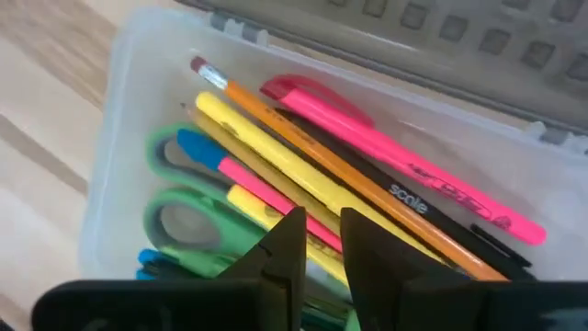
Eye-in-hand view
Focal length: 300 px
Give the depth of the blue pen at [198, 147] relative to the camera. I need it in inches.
About 6 inches from the camera.

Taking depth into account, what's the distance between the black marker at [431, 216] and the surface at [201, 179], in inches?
Straight line: 5 inches.

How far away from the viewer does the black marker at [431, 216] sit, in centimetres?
It's 13 centimetres away.

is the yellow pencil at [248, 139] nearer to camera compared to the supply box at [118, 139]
Yep

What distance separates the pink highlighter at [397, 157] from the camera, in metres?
It's about 0.13 metres away.

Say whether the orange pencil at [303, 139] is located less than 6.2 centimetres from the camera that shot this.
Nope

